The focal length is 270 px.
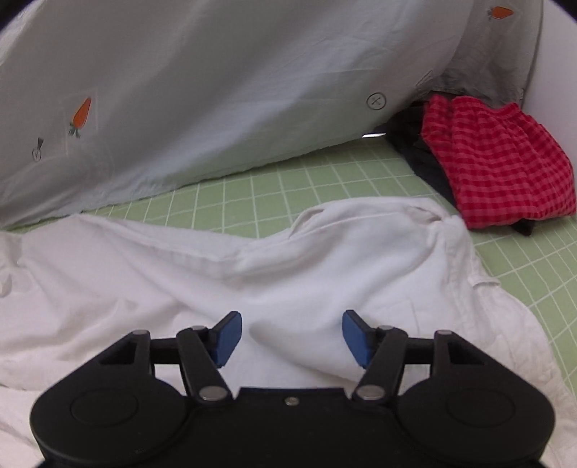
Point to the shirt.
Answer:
[324,259]

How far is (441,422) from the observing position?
0.134 ft

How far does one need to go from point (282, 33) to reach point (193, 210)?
0.25 m

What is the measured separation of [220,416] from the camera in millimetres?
47

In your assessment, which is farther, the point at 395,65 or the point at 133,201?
the point at 133,201

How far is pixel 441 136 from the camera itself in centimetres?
28.9

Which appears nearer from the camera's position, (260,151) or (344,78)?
(344,78)

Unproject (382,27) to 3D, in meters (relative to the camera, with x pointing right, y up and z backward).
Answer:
(0.101, 0.255, -0.218)

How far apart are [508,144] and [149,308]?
444 millimetres

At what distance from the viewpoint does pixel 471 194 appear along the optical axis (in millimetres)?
246

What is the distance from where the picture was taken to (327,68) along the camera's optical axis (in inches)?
10.31

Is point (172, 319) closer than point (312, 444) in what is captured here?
No

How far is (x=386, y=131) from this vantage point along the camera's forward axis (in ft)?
1.34

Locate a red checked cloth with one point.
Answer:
(493, 162)

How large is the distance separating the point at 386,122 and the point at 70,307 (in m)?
0.53

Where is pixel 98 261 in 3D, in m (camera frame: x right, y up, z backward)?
(-0.237, -0.016, -0.262)

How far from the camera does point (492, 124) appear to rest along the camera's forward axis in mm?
254

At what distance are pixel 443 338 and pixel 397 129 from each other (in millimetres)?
393

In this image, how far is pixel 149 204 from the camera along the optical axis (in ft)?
1.12
